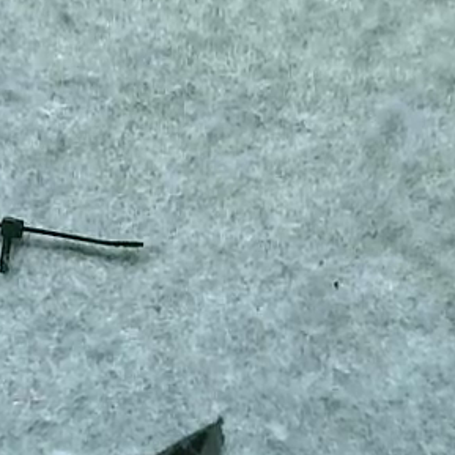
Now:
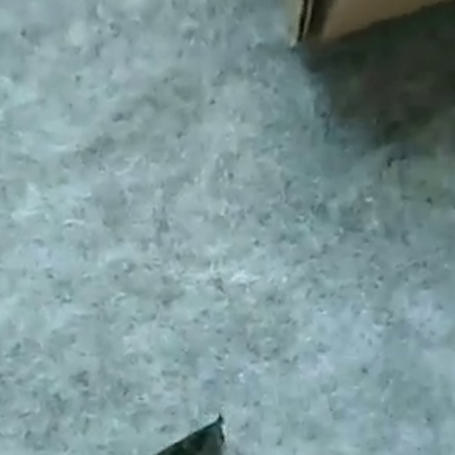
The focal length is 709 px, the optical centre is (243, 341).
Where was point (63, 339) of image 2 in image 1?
out of view
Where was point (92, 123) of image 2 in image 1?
out of view
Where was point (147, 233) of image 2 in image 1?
out of view
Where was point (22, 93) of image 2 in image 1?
out of view
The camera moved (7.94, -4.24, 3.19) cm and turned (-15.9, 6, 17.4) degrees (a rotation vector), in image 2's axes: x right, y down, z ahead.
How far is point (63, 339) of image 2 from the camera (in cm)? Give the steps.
Match in image 1: out of view, so can't triangulate
Depth ~ 12.9 cm
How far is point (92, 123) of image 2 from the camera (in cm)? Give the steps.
Match in image 1: out of view, so can't triangulate
Depth ~ 12.2 cm
